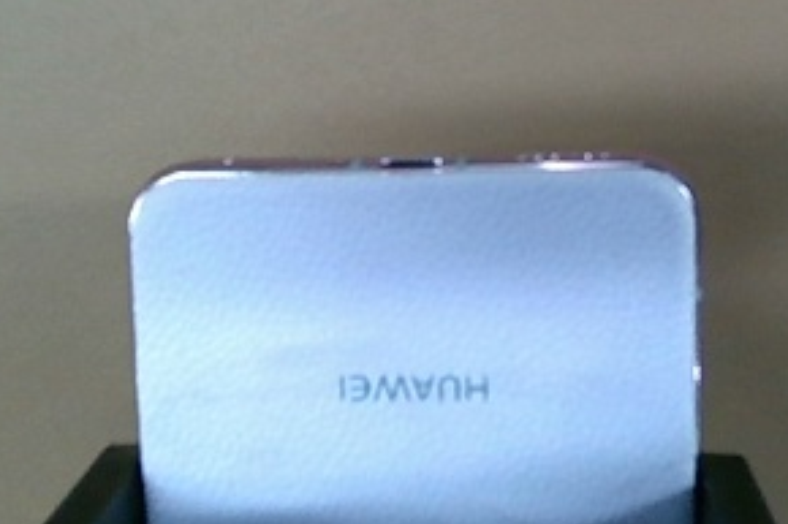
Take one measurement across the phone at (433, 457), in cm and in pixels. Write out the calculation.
True size ≈ 7.2 cm
Endpoints: (142, 457), (694, 457)
Apparent size = 694 - 142 = 552 px
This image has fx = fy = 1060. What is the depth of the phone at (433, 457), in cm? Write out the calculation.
Distance from the camera = focal length × true size / apparent size = 1060 × 7.2 / 552 = 13.8 cm
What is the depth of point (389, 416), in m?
0.135
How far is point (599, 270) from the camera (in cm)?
13.5
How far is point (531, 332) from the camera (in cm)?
13.5
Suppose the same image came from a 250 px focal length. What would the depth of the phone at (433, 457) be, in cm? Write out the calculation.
Distance from the camera = focal length × true size / apparent size = 250 × 7.2 / 552 = 3.3 cm
